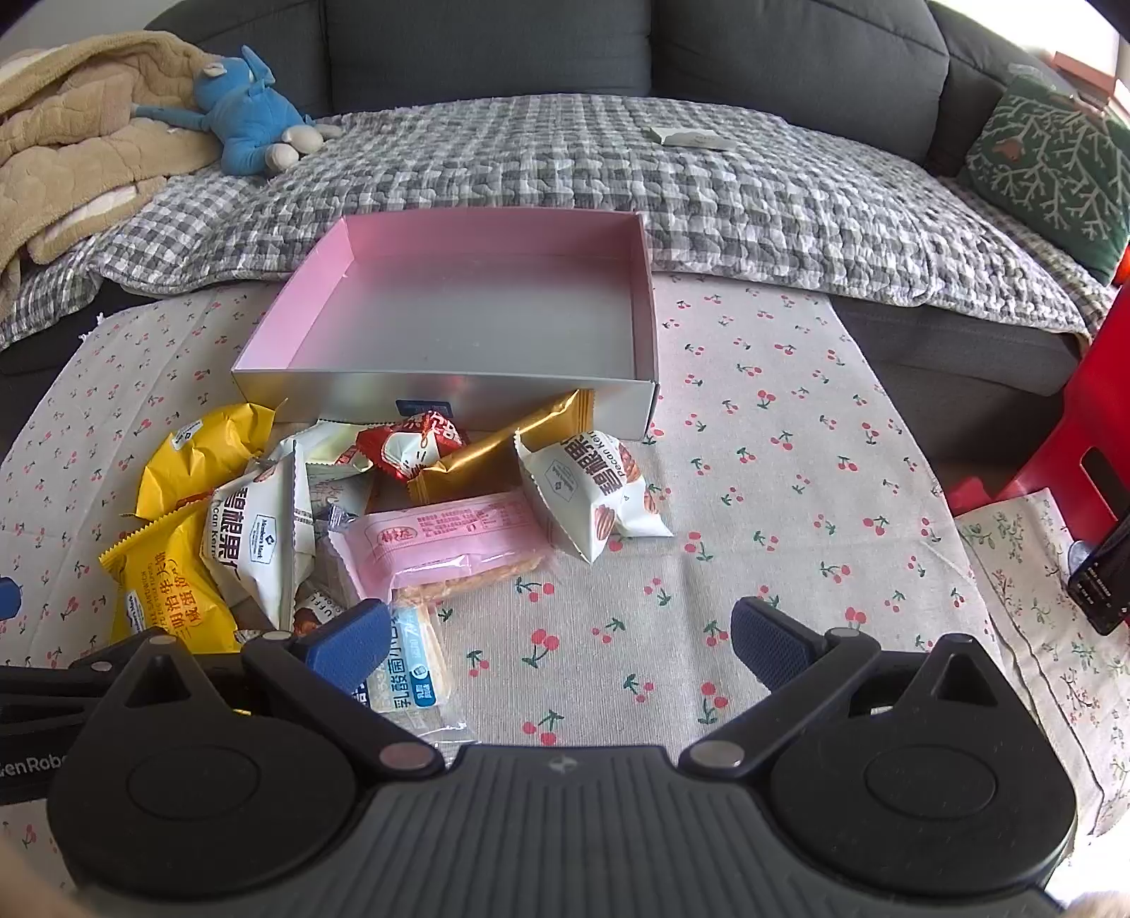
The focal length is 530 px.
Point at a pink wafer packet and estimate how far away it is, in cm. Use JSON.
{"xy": [429, 553], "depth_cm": 19.4}
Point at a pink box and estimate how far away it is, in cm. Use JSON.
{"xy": [488, 313], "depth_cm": 35.9}
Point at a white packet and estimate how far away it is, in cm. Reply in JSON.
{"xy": [586, 479], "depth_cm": 21.7}
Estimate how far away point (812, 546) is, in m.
0.250
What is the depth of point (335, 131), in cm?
60.3
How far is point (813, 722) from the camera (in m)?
0.062
